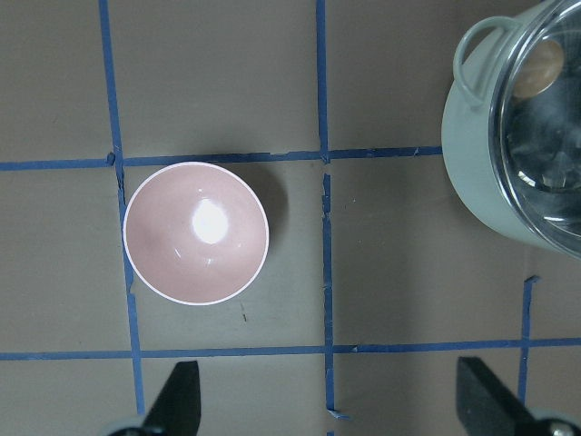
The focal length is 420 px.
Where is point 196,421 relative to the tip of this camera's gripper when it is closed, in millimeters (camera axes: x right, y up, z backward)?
(-45, -10, 20)

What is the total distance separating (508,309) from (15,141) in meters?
0.62

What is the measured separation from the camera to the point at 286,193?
0.49m

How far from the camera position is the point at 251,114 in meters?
0.48

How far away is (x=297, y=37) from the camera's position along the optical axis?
0.47 m

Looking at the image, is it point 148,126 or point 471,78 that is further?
point 148,126

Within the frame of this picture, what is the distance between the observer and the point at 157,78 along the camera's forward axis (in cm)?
47.3

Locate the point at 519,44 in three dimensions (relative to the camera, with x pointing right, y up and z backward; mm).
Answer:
(182, 140, -338)

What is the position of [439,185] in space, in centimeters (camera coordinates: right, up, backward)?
(16.9, 3.6, -48.7)

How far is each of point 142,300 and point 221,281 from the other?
0.12m

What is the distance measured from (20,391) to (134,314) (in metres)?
0.19

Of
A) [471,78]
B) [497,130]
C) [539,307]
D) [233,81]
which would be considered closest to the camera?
[497,130]

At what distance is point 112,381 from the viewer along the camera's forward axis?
53.1cm

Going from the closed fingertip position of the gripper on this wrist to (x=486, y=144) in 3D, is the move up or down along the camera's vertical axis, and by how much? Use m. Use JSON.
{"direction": "up", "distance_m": 0.120}

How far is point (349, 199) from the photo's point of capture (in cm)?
49.1

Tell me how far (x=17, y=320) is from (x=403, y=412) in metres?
0.50

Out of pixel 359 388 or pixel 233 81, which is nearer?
pixel 233 81

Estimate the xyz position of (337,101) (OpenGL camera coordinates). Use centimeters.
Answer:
(4.8, 13.1, -47.4)

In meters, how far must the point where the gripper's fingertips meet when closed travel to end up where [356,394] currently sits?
0.41

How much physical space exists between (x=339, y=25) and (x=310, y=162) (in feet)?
0.50

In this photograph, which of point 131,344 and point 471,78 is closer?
point 471,78

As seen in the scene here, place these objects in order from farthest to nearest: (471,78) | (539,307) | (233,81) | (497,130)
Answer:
(539,307) > (233,81) > (471,78) > (497,130)

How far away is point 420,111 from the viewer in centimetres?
47.5

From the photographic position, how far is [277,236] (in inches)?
19.65

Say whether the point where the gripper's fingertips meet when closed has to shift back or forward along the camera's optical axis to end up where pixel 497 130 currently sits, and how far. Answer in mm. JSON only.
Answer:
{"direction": "forward", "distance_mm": 188}

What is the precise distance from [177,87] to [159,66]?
30 millimetres

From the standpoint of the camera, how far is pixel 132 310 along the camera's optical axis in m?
0.52
